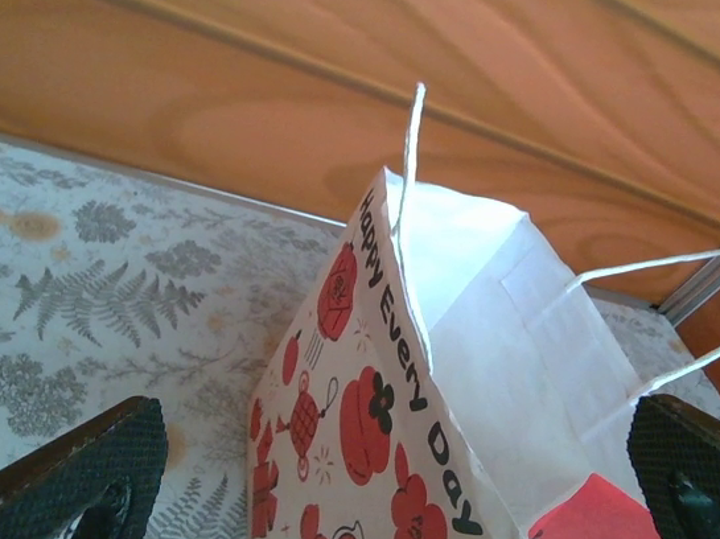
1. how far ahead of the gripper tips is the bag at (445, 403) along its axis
0.077 m
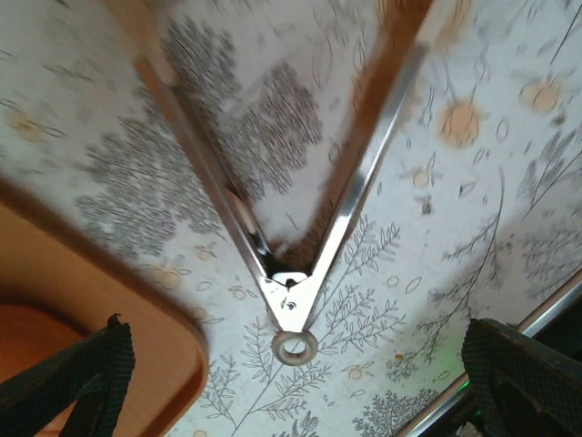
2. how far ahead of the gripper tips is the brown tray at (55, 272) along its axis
0.079 m
